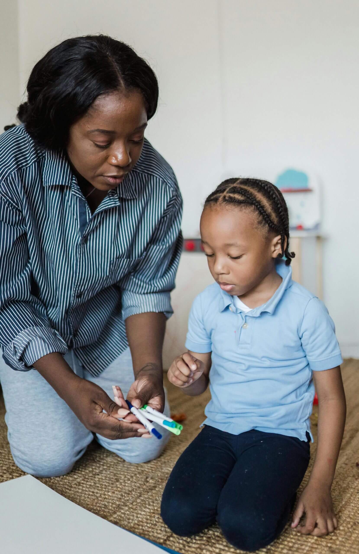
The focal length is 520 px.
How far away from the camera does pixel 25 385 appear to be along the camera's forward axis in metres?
1.18

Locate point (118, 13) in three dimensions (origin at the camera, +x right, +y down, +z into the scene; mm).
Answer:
(-304, -1314, 2578)

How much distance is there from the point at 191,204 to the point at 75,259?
1.48 metres

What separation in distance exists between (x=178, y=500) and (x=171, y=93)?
2104 millimetres

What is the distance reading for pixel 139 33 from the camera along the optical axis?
2553mm

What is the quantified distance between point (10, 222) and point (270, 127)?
162 centimetres

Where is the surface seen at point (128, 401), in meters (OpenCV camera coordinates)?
(-0.09, 0.22, 0.91)

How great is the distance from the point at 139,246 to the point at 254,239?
14.2 inches

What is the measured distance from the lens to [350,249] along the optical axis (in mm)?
2264

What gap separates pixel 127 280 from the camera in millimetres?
1261

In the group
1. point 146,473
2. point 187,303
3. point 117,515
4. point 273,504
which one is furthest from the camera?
point 187,303

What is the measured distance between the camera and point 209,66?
8.07 ft

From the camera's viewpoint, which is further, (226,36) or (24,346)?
(226,36)

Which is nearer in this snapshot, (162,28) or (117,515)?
(117,515)

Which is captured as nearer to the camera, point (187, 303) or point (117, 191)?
point (117, 191)

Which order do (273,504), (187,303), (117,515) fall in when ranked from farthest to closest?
(187,303) > (117,515) > (273,504)

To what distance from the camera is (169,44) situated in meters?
2.51

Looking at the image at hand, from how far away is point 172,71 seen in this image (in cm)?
253

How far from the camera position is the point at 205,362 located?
1.05 m

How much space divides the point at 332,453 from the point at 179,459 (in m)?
0.28

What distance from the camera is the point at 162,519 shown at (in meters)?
0.93

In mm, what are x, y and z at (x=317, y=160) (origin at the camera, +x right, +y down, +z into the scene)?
(608, -512, 2277)

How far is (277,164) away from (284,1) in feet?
2.31
